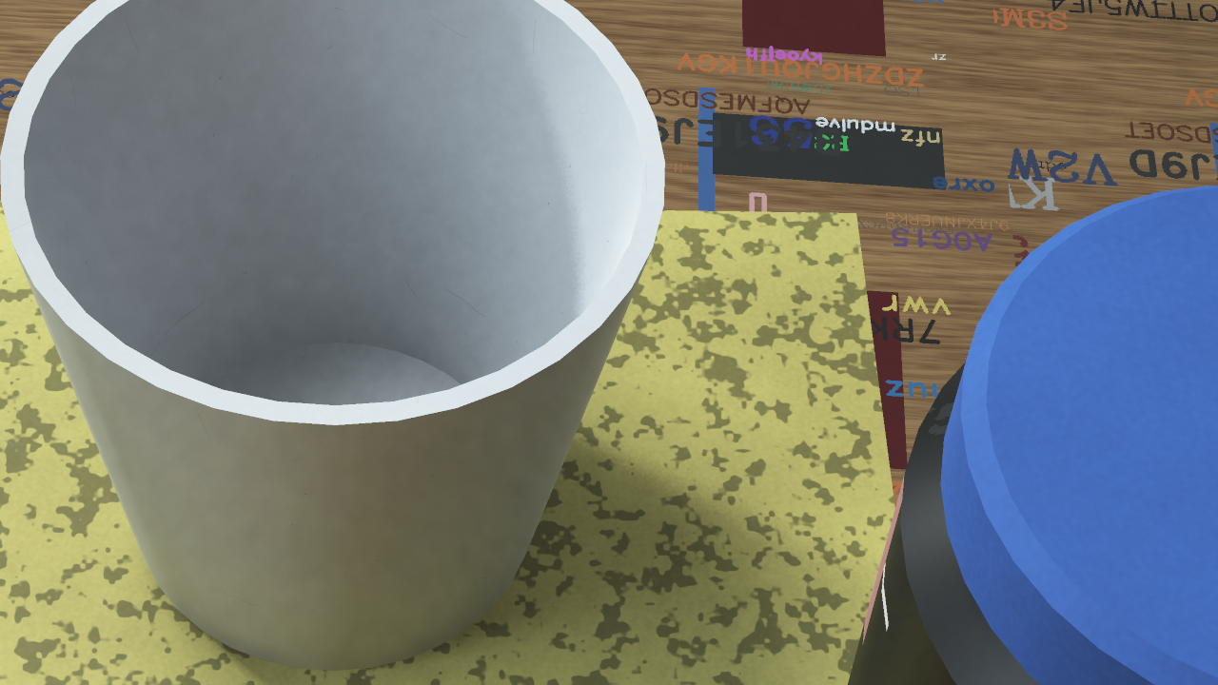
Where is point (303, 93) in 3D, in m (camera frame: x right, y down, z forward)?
(-0.044, -0.036, 0.415)

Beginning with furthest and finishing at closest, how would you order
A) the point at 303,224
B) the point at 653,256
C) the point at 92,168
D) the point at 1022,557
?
the point at 653,256 → the point at 303,224 → the point at 92,168 → the point at 1022,557

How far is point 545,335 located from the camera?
1.374 feet

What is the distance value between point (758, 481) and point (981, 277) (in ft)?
3.188

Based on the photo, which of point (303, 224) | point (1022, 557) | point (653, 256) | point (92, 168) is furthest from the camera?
point (653, 256)

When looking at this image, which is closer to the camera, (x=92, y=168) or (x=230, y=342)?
(x=92, y=168)

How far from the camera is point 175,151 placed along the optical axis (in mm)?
410

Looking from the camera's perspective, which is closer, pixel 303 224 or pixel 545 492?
pixel 545 492

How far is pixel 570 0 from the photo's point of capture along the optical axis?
4.908 ft

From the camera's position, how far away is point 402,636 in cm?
40.9

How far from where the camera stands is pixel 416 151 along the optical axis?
16.58 inches

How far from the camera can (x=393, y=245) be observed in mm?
434

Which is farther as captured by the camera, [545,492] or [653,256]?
[653,256]

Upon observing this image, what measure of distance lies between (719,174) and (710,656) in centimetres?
101.5

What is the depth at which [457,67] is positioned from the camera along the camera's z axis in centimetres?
40.9

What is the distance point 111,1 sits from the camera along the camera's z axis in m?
0.388

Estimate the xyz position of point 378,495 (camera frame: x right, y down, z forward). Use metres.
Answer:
(-0.030, 0.020, 0.366)

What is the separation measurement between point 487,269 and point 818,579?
0.225 ft

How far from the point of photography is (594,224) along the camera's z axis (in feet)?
1.305

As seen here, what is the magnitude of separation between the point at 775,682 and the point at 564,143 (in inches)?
3.39

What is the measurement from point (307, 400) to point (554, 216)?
0.057m

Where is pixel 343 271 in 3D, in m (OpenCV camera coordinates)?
(-0.041, -0.011, 0.438)

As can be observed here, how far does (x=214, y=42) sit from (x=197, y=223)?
31mm
